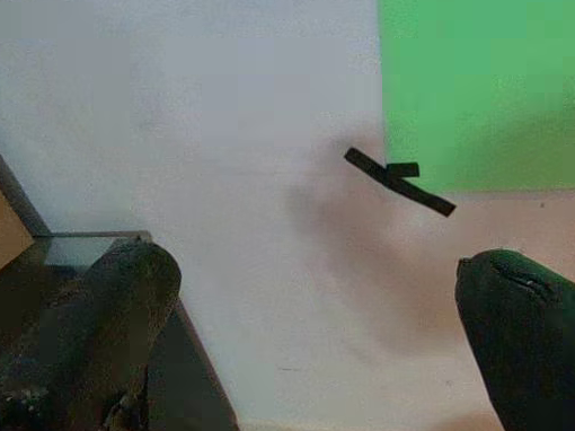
1. Ranking the spot at (438,143) and the spot at (63,366) by distance from the camera, which comes out farther? Answer in a sentence.
The spot at (438,143) is the farther one.
2. Now determine: the spot at (484,191) or the spot at (360,22), which is farther from the camera? Answer in a sentence.
The spot at (484,191) is more distant.
3. What's the depth to the spot at (564,427)? Tell me briefly.
Somewhere near 67 mm.
4. Give me the range from the camera to the spot at (381,24). Answer in a sentence.
That's 382 mm.
5. Find the depth of the spot at (399,66). Answer in a sentence.
It's 398 mm away.
6. What's the distance between the spot at (438,143) and the spot at (63,366)? Tell me briefly.
~418 mm
7. Using depth, how far is the spot at (399,66) from the spot at (484,191)? Tell me briefly.
Roughly 150 mm in a straight line.
